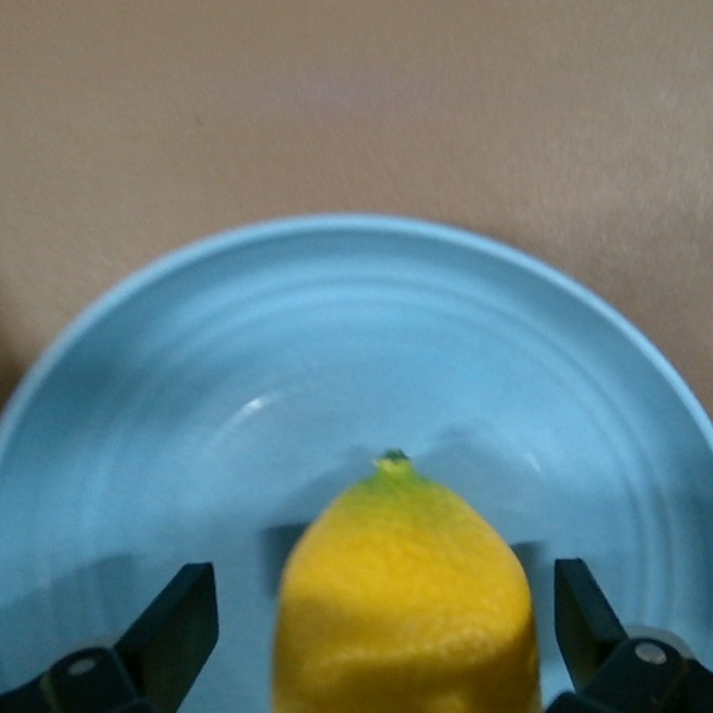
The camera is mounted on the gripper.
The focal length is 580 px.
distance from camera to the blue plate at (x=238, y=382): 0.155 meters
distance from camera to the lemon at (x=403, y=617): 0.108 meters
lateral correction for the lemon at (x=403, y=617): 0.006 meters right
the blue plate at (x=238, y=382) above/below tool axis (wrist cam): 0.054 meters up
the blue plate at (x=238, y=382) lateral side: left
